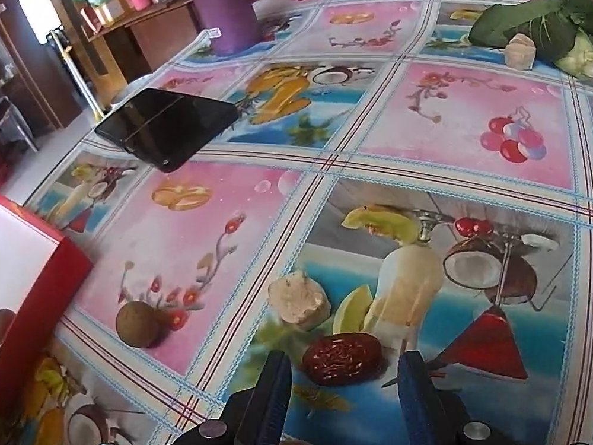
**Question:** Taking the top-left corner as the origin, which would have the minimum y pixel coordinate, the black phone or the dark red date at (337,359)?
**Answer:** the black phone

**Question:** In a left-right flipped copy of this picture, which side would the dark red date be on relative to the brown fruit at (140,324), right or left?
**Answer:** left

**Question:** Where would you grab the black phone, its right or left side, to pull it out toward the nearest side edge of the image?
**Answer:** left

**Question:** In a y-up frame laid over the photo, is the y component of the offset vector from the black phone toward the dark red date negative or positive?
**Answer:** negative

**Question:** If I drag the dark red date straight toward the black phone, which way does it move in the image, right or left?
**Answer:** left

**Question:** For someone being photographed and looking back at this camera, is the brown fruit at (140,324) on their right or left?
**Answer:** right

